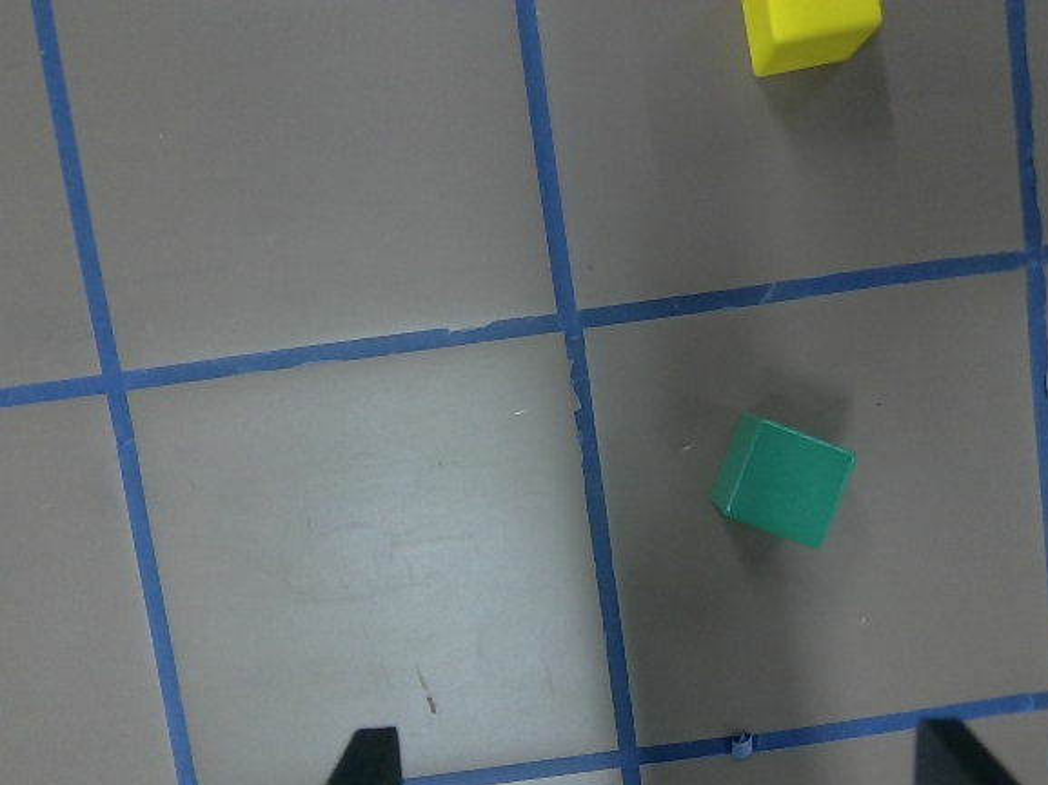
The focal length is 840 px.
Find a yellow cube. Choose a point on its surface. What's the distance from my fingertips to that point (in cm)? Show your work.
Where the fingertips would meet: at (651, 740), depth ~ 16.0 cm
Yellow cube: at (792, 35), depth ~ 37.6 cm
Forward = object depth - fingertip depth = 37.6 - 16.0 = 21.6 cm
Right of the fingertips ~ 7.9 cm
Down from the fingertips ~ -23.7 cm
Total distance = sqrt(forward**2 + right**2 + down**2) = sqrt(21.6**2 + 7.9**2 + (-23.7)**2) = 33.0 cm
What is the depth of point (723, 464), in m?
0.439
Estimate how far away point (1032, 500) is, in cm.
44.6
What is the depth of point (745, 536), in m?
0.447
